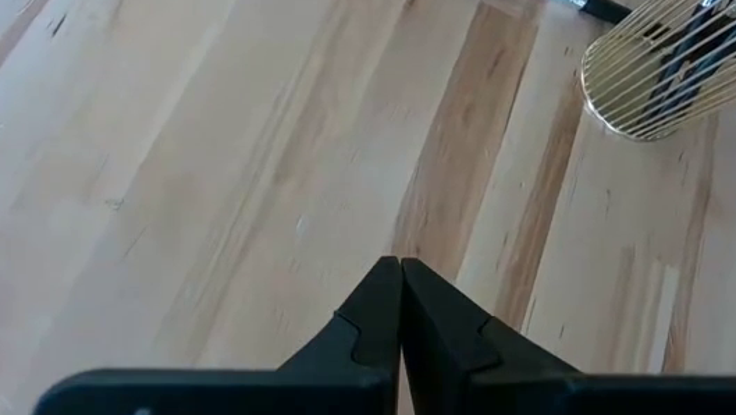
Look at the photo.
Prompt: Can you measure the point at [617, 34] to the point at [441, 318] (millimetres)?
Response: Approximately 284 millimeters

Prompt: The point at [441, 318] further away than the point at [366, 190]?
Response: No

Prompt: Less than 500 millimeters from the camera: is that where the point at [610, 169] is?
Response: Yes

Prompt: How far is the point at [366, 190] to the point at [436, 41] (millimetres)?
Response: Approximately 108 millimeters

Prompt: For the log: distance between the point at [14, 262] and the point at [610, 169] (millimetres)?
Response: Approximately 332 millimeters

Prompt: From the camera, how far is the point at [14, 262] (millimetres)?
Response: Approximately 212 millimeters

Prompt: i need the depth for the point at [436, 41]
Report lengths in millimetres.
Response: Approximately 280 millimeters

